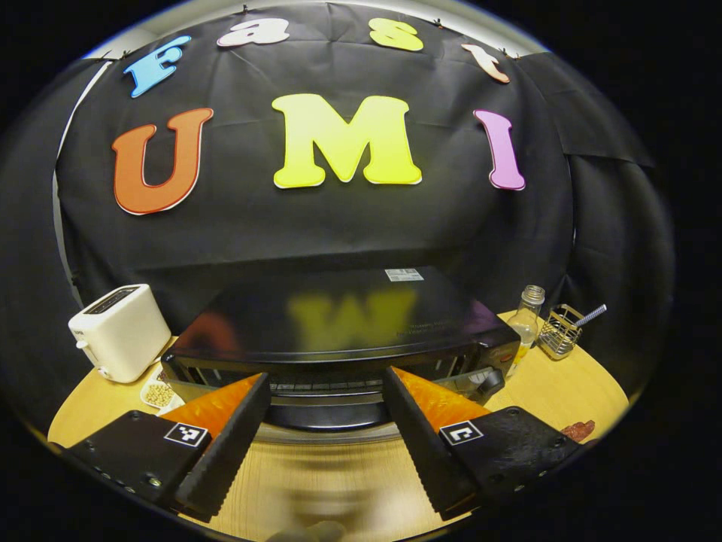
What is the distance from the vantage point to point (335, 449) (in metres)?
0.208

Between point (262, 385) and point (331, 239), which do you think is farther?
point (331, 239)

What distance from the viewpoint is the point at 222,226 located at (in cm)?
43.4

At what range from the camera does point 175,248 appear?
0.413m

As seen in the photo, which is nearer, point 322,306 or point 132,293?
point 322,306

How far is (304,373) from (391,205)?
443 millimetres

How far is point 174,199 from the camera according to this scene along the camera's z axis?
0.388 meters

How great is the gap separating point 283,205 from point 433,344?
0.419 m

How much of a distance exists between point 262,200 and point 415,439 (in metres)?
0.498

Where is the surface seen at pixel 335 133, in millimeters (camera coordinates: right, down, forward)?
(-46, -343, 447)

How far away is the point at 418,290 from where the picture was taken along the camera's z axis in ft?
0.878

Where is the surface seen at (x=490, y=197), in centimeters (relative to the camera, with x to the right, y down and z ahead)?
(35.1, -21.9, 54.7)

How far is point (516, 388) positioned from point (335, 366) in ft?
1.121

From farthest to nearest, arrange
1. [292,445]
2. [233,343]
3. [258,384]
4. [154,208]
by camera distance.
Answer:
[154,208] > [292,445] > [233,343] > [258,384]

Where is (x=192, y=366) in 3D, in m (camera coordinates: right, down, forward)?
(-0.133, 0.089, 0.144)

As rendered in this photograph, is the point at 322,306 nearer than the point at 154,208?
Yes

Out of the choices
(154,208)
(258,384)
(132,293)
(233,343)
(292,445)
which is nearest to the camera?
(258,384)

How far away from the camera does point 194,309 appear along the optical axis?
1.492ft

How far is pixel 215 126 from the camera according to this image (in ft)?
1.217

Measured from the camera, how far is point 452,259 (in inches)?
22.26

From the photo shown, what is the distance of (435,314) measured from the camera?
0.699 feet

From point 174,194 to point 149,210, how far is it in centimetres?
8.2

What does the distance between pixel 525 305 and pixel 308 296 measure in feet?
0.946
